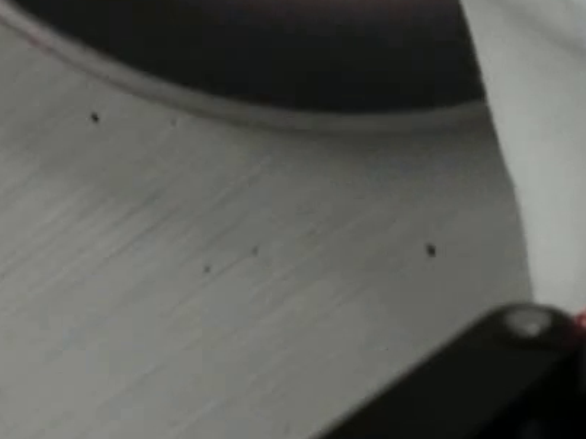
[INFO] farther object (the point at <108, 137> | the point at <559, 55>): the point at <108, 137>
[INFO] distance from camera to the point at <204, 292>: 37.3 cm
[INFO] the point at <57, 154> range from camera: 36.7 cm
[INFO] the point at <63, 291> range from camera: 37.9 cm
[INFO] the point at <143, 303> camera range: 37.7 cm
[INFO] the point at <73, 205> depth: 37.1 cm
